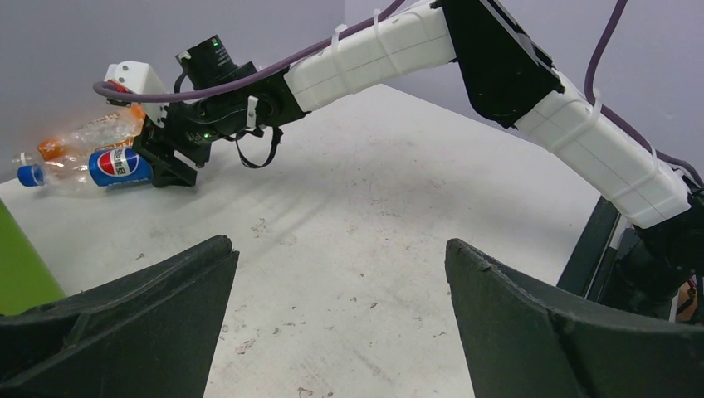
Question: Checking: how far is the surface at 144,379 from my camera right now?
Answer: Estimated at 85 mm.

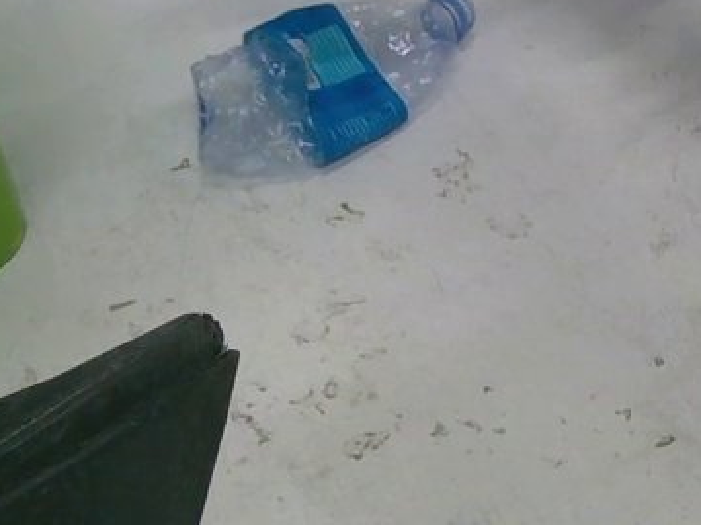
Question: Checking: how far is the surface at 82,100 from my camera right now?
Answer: Estimated at 517 mm.

